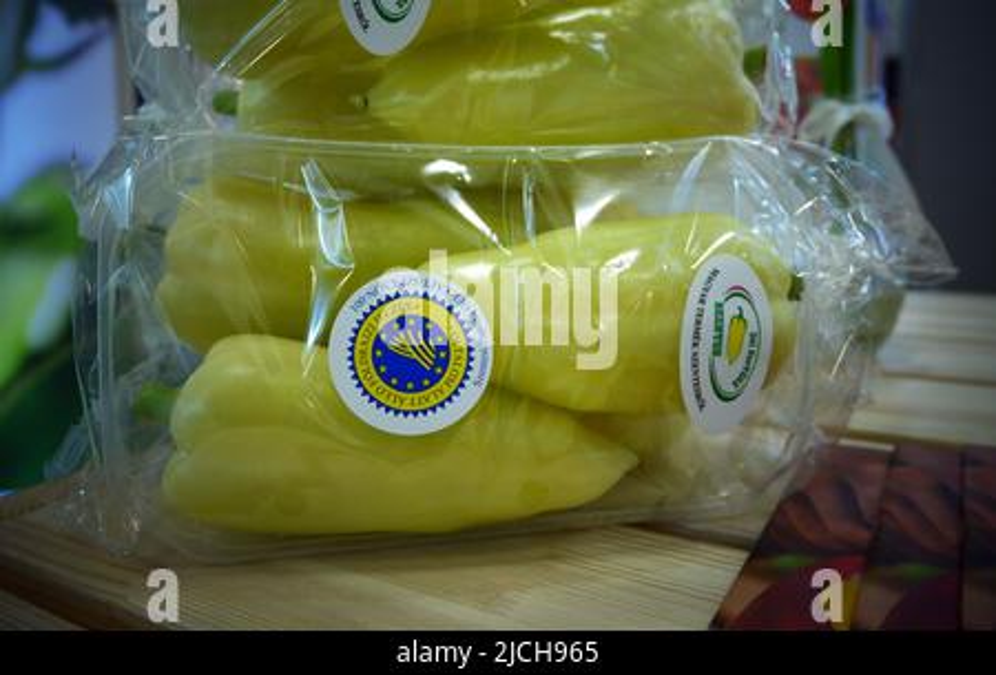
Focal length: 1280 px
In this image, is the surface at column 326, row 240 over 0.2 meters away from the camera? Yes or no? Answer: yes
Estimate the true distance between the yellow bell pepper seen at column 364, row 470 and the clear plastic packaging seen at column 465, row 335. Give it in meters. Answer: They're about 0.045 meters apart.
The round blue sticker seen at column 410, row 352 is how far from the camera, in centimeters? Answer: 33.5 centimeters or so.
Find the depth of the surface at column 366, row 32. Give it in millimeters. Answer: Maybe 354 millimeters.
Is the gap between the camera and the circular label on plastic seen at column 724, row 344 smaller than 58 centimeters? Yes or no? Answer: yes
